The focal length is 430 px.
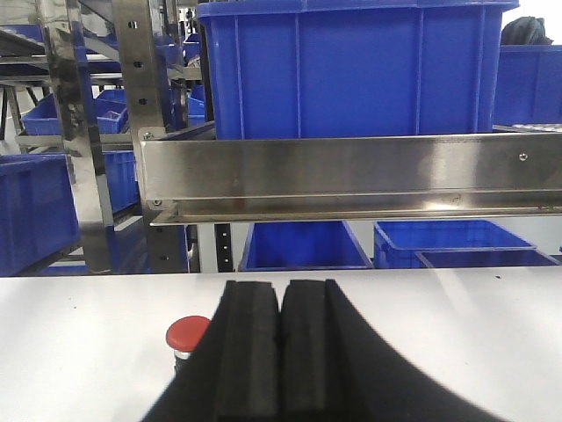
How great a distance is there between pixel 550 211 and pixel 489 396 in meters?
0.282

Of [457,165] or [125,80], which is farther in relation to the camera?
[125,80]

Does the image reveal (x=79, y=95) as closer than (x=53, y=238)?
Yes

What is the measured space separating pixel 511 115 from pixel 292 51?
0.758m

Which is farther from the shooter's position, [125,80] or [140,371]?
[125,80]

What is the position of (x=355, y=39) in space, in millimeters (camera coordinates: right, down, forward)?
(81, -169, 468)

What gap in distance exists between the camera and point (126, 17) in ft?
1.812

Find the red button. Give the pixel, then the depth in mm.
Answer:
[188,332], 353 mm

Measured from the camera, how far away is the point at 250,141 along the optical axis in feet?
1.603

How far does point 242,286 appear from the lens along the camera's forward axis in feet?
0.355

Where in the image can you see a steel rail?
(351, 180)

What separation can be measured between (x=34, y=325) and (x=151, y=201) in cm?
18.0

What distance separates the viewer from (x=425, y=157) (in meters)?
0.499

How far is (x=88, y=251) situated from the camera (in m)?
0.647

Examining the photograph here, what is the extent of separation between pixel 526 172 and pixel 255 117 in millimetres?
323

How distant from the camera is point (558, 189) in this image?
0.518 metres

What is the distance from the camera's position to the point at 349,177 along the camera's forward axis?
49.8 cm

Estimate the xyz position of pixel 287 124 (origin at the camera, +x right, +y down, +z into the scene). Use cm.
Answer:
(0.9, -8.3, 49.5)

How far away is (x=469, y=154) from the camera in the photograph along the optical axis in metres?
0.505
